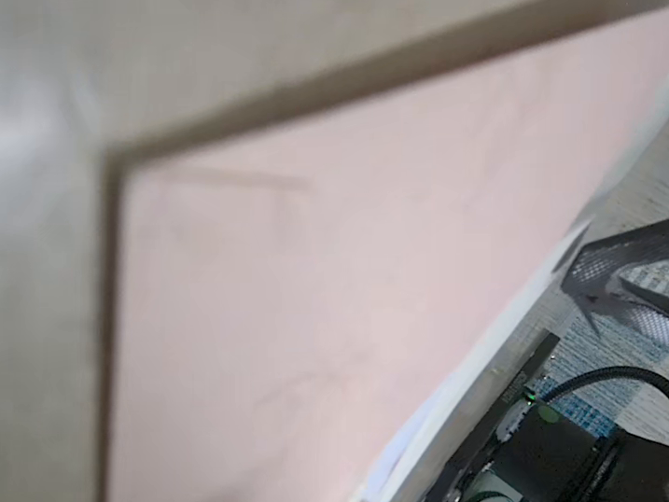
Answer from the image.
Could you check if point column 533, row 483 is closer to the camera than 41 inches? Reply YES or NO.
YES.
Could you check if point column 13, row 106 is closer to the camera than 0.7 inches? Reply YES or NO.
NO.
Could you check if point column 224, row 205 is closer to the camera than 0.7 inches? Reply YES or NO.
NO.
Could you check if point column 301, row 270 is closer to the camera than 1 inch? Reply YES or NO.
NO.
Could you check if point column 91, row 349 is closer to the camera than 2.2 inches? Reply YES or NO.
YES.
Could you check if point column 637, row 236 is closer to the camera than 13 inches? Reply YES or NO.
YES.
